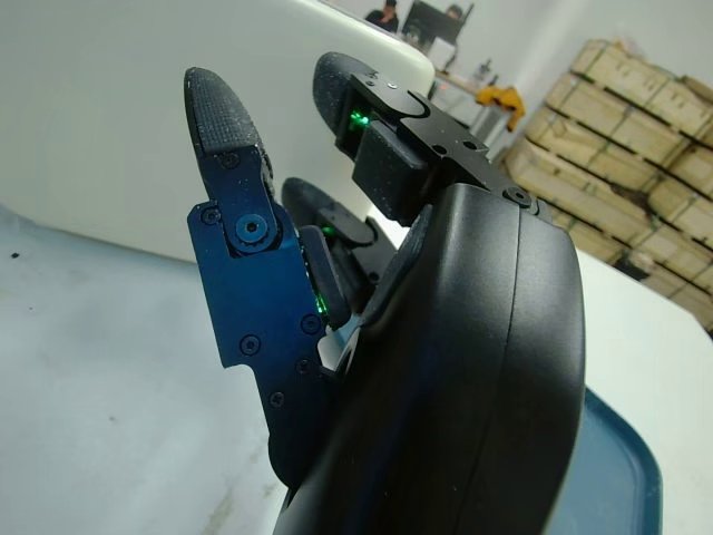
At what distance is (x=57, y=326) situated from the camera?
166 millimetres

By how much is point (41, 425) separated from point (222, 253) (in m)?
0.137

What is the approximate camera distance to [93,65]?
15.1 cm

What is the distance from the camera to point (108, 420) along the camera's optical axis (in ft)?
0.481

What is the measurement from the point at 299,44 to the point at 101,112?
102 mm

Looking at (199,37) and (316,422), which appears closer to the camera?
(316,422)

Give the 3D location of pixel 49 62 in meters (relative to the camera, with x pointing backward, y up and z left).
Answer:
(-0.148, 0.090, 0.134)

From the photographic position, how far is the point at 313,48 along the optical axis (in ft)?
0.503

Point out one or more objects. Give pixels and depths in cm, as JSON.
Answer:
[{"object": "toaster wall", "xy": [101, 101], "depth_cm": 16.0}]

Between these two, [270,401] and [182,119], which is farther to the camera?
[182,119]

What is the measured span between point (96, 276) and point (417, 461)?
212mm

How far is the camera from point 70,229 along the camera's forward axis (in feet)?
0.643

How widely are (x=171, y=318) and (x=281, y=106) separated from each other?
5.22 inches

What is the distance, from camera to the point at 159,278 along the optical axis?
0.209 meters

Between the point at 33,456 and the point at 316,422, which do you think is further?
the point at 33,456

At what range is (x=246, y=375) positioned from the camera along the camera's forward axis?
0.187 metres

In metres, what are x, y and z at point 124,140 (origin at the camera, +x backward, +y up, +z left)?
(-0.171, 0.062, 0.113)

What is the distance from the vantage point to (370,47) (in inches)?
6.03
